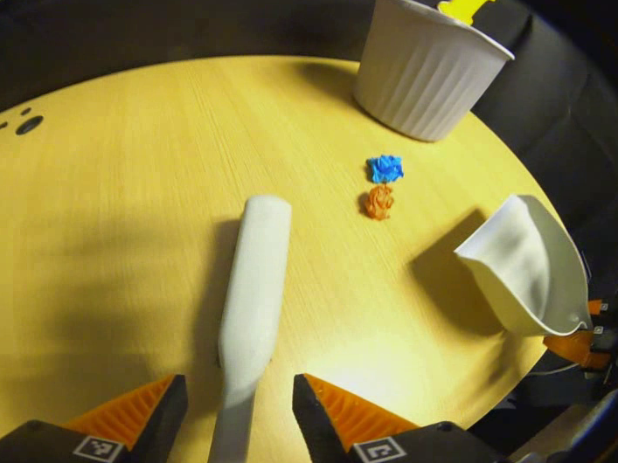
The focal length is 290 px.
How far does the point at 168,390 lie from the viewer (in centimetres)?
10.7

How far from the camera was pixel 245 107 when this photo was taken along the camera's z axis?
13.39 inches

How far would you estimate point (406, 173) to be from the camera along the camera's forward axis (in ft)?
1.143

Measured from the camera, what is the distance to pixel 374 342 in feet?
0.718

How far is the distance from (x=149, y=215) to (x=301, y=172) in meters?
0.163

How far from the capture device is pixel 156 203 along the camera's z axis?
230 millimetres

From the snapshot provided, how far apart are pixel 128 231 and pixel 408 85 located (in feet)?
1.303

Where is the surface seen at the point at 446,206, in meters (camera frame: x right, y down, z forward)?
(0.183, -0.040, 0.337)

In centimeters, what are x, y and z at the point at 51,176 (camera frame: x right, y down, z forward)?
(-28.4, -8.3, 21.2)

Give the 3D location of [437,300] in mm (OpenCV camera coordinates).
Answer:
(136, 74, 259)

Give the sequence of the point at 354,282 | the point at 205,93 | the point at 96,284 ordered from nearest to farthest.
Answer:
the point at 96,284, the point at 354,282, the point at 205,93

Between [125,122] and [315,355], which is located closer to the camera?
[315,355]

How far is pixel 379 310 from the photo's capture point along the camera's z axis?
0.236 m

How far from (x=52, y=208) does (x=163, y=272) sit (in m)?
0.157

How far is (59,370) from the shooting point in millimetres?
127

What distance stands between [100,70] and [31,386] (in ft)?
1.778

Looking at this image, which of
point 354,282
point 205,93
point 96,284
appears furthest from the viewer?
point 205,93

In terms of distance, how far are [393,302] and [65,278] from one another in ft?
0.974

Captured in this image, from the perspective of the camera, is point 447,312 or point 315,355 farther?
point 447,312

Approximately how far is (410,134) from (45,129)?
1.800ft

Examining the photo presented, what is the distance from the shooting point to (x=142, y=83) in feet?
1.092

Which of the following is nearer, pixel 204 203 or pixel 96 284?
pixel 96 284

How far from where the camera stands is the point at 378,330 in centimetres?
22.5
